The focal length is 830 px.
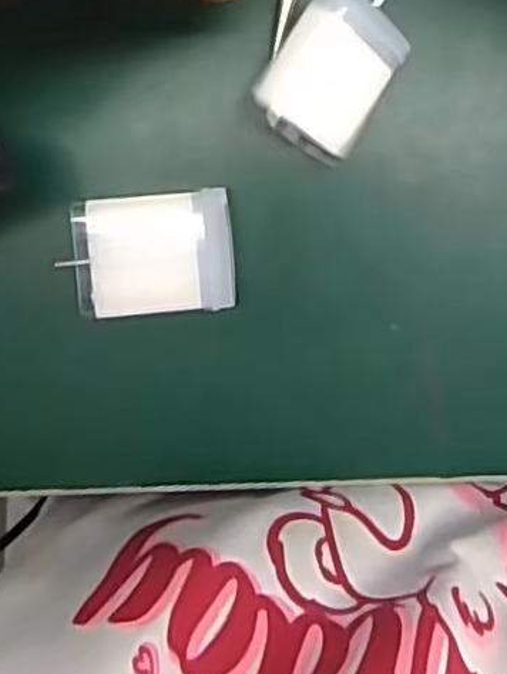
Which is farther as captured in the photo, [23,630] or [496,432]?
[496,432]

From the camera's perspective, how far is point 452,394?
30.3 cm

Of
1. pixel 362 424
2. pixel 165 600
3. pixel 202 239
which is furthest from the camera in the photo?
pixel 362 424

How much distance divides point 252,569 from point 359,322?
0.090 metres

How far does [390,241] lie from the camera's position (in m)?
0.296

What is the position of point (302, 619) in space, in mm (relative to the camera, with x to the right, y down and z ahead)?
(16, 83, 264)

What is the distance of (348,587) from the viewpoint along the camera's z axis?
27.7cm

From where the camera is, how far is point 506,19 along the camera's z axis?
0.281 meters

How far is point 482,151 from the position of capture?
29.0 centimetres

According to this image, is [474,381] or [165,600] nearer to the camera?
[165,600]

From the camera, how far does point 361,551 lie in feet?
0.938

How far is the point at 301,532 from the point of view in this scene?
0.284 meters

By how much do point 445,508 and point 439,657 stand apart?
0.233 feet

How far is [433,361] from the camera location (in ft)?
0.991

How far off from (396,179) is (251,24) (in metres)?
0.076

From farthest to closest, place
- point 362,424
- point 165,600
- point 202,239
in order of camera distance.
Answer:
point 362,424
point 202,239
point 165,600

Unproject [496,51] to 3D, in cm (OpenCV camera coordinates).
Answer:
(8.9, -10.4, 28.3)

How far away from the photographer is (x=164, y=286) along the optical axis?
28.1 centimetres

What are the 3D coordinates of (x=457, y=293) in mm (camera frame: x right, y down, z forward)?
(75, -16, 299)

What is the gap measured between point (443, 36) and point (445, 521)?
17.4cm

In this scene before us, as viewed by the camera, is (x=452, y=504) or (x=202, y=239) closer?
(x=202, y=239)

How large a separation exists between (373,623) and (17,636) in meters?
0.099

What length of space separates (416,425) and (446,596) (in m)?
0.062
